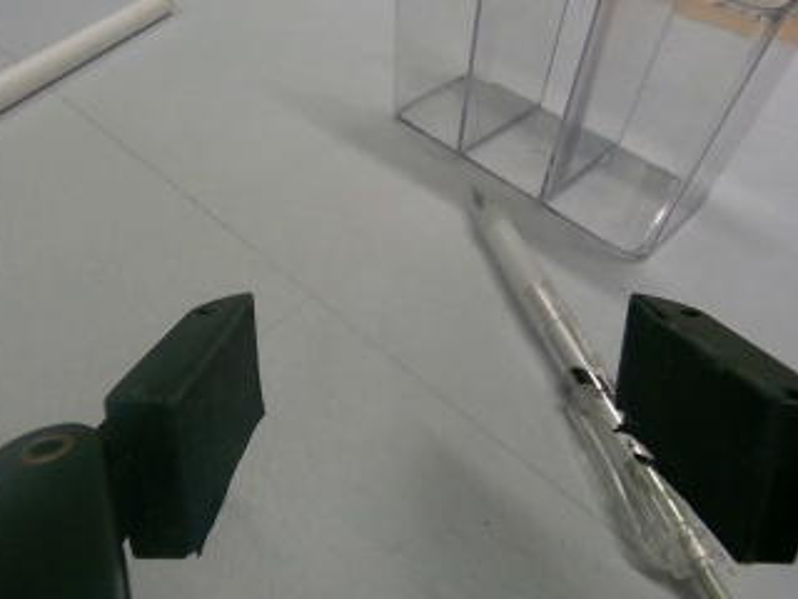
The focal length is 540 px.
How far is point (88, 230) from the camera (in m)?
0.196
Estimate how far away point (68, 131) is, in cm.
23.5
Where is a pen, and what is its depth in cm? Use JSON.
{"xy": [662, 520], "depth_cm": 13.1}
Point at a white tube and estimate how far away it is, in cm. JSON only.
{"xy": [36, 71], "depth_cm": 24.8}
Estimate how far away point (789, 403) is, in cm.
6.7
